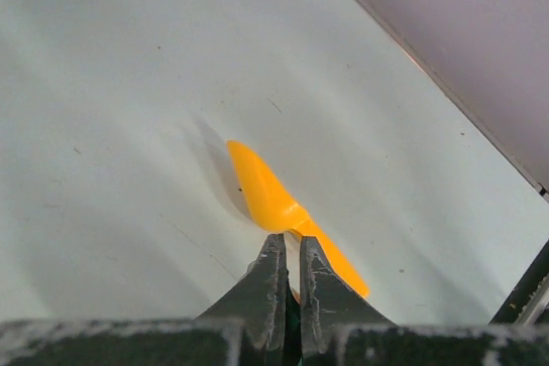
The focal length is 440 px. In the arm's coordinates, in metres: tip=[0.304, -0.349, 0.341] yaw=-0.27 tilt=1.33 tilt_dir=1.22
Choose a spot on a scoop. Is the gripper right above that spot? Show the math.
Scoop: at (279, 215)
Going straight down, the gripper lands at: (206, 346)
Error right in the image ≈ 0.061 m
Error up in the image ≈ 0.130 m
Image right, in the arm's axes = (cos(yaw), sin(yaw)) = (cos(-0.27), sin(-0.27)) = (0.964, -0.267)
Image up, in the arm's axes = (-sin(yaw), cos(yaw)) = (0.267, 0.964)
Move = error right × image right + error up × image up = 0.061 × (0.964, -0.267) + 0.130 × (0.267, 0.964) = (0.094, 0.109) m
Goal = tip + move = (0.304, -0.349) + (0.094, 0.109) = (0.398, -0.240) m
Distance to move = √(0.094² + 0.109²) = 0.144 m
Lined up (within 0.02 m)? 0.144 ≥ 0.02, so no
